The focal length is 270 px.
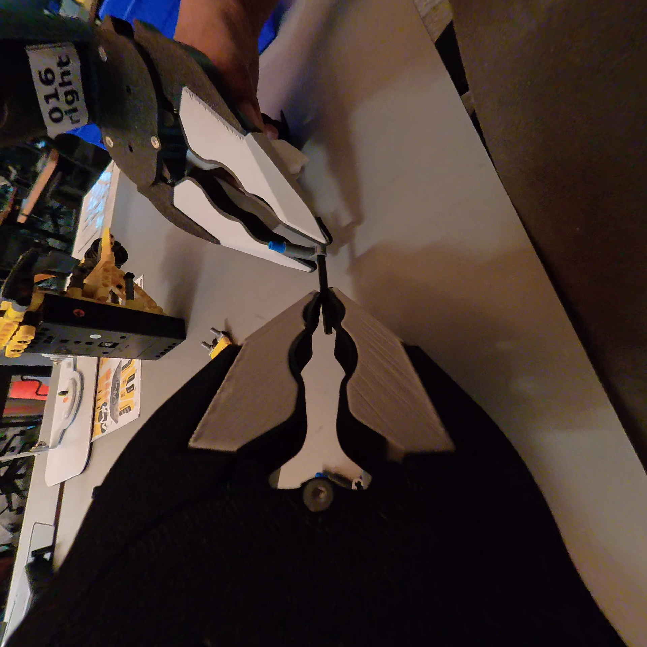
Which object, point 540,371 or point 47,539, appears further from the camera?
point 47,539

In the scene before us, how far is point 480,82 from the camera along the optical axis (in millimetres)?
135

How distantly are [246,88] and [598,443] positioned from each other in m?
0.24

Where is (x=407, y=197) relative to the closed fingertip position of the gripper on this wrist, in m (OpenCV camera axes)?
(0.051, -0.062, 0.011)

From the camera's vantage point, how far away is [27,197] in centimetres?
178.0

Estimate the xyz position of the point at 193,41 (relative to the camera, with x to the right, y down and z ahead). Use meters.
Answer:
(-0.077, -0.167, 0.161)

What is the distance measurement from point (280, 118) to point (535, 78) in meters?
0.22

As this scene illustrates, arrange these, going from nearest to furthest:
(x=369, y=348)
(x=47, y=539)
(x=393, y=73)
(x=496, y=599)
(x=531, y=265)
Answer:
(x=496, y=599), (x=369, y=348), (x=531, y=265), (x=393, y=73), (x=47, y=539)

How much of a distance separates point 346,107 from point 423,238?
0.448ft

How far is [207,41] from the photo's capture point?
15.8 cm

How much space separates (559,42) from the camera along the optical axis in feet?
0.33

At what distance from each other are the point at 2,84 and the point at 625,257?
260 millimetres

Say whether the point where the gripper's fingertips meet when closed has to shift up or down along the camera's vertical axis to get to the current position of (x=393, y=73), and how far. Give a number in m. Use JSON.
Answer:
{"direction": "up", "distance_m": 0.160}

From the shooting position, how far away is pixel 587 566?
3.71 inches

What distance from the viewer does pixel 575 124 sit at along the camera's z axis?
0.10 meters

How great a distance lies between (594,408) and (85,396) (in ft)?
1.77

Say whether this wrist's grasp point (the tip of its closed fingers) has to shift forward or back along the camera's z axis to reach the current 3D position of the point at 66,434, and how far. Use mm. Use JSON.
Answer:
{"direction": "forward", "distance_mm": 252}

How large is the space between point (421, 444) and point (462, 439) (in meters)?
0.01

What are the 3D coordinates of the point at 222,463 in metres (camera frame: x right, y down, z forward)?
(-0.023, 0.032, 0.061)

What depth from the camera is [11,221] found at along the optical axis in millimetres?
2869

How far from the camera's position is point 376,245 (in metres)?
0.17

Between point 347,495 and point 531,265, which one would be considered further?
point 531,265

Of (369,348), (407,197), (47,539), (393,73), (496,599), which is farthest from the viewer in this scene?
(47,539)

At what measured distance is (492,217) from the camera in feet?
0.44

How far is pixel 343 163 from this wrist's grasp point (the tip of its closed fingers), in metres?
0.11

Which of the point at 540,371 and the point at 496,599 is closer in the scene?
the point at 496,599

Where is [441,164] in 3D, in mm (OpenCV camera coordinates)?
(68, -91, 155)
